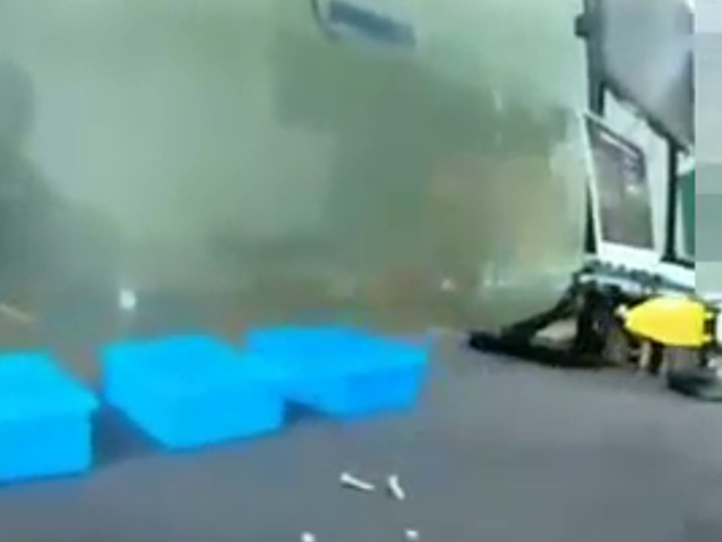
<question>How far do you reckon the spot at (607, 322) is from the spot at (227, 279)?
A. 1560mm
B. 576mm
C. 948mm</question>
<answer>B</answer>
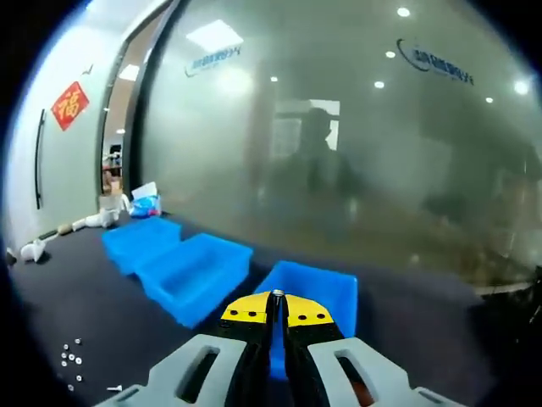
<question>How far do you reckon the spot at (246, 282) is from the spot at (345, 354)?
A. 368mm
B. 259mm</question>
<answer>B</answer>
